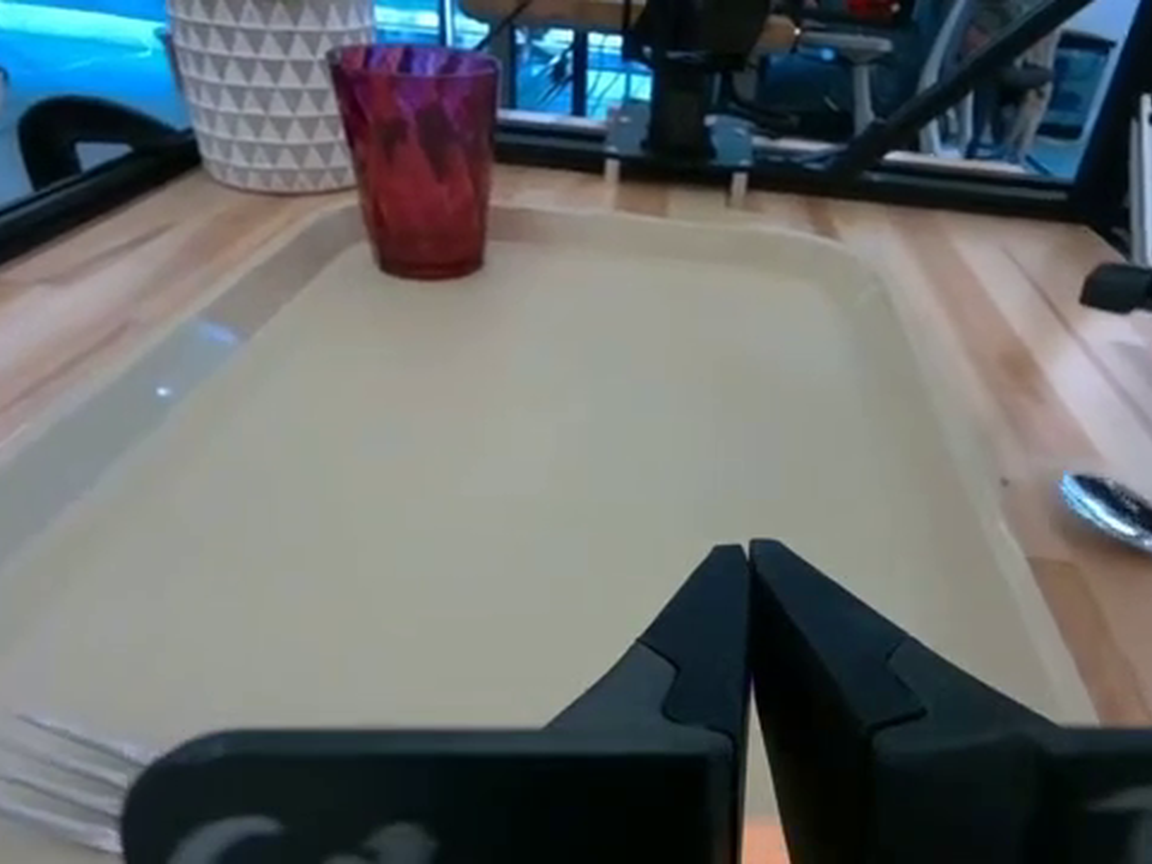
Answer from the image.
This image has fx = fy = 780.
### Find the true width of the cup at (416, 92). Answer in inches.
2.8 inches

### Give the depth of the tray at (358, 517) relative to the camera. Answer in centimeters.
28.6 centimeters

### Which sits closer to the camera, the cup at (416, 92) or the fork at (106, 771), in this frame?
The fork

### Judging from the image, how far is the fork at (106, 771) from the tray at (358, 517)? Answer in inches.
4.3 inches

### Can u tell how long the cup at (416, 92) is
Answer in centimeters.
13.3 centimeters

